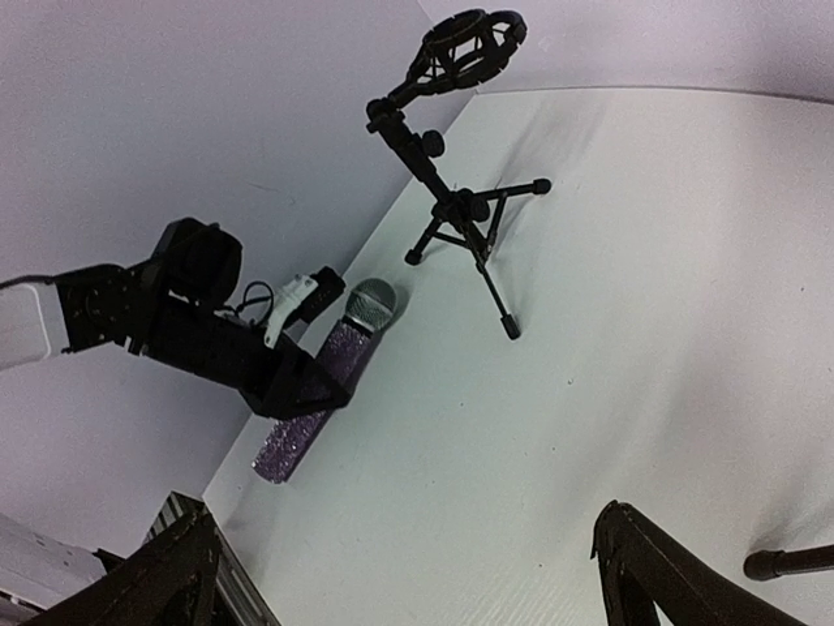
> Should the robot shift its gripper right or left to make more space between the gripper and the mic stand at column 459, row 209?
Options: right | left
left
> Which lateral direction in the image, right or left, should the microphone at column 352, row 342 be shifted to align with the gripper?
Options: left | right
right
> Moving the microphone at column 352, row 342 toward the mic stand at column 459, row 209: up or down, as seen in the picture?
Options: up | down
up
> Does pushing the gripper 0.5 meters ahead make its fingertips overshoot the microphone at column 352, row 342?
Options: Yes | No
Yes
